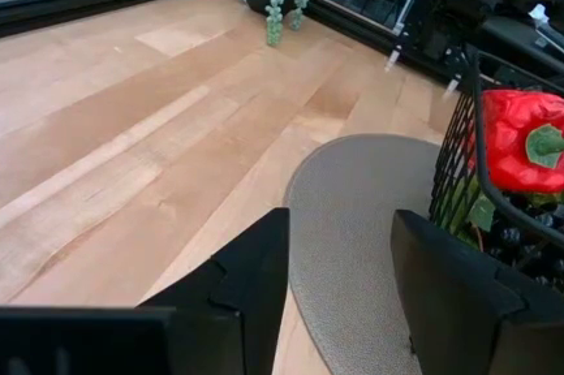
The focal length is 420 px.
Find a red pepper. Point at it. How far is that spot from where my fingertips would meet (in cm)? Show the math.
Where the fingertips would meet: pixel (344, 230), depth ≈ 11.0 cm
Red pepper: pixel (537, 134), depth ≈ 27.0 cm
Forward = object depth − fingertip depth = 27.0 − 11.0 = 16.0 cm
Right of the fingertips ≈ 13.9 cm
Down from the fingertips ≈ -3.3 cm
Distance = √(forward² + right² + down²) = √(16.0² + 13.9² + (-3.3)²) = 21.4 cm
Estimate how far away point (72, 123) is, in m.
0.313
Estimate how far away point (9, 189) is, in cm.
24.9
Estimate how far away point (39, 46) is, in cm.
37.6
